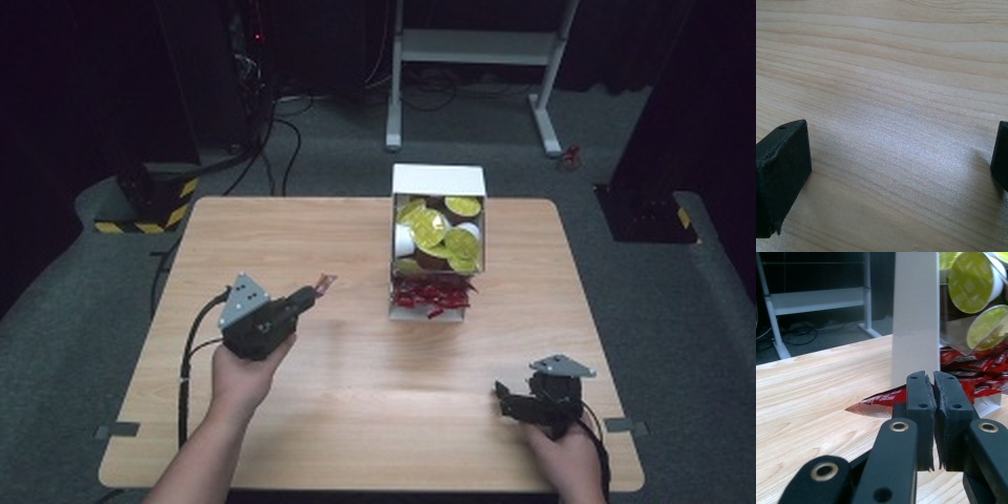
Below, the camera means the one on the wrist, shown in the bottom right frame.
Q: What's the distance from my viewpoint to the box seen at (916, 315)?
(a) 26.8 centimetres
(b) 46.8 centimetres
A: a
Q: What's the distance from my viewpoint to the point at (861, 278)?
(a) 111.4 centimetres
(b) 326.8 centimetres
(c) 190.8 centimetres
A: c
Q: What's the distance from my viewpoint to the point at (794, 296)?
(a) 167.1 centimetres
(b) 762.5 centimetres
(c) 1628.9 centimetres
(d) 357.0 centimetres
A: a
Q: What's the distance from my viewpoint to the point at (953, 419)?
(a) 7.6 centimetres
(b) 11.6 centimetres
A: a
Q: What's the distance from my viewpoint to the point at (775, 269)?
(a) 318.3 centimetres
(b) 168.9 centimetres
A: b
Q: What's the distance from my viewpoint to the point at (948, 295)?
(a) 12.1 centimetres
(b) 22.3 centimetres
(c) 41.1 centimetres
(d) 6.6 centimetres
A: b
